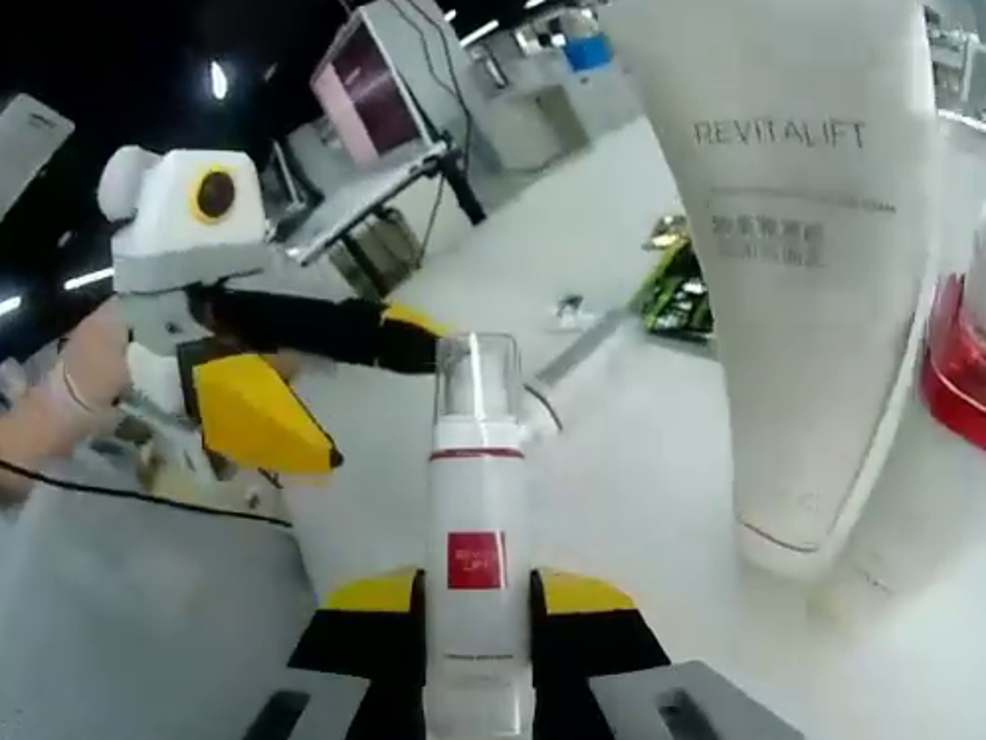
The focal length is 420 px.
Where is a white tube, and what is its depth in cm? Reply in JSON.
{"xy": [480, 545], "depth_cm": 10.0}
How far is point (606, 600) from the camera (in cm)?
8.7
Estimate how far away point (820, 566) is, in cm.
10.8
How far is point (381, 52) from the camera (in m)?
0.42
